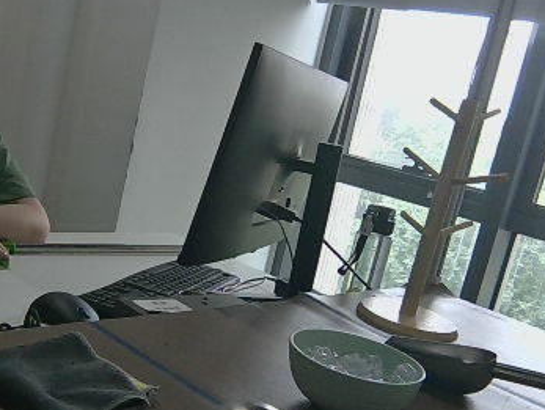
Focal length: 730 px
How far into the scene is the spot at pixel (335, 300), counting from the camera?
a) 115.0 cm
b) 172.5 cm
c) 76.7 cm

a)

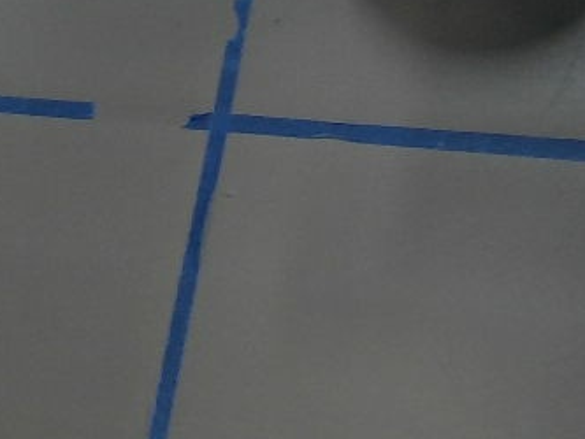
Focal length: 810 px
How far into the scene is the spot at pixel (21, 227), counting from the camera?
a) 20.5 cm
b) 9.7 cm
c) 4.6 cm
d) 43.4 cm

d)

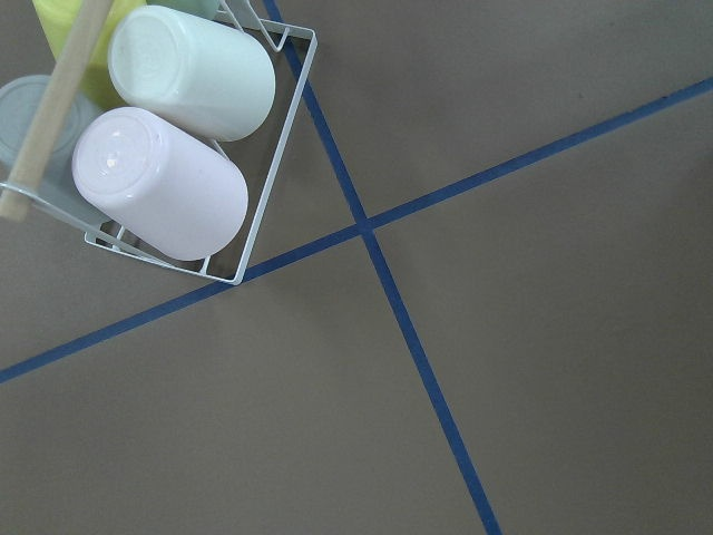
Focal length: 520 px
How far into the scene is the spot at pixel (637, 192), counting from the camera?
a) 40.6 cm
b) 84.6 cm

a)

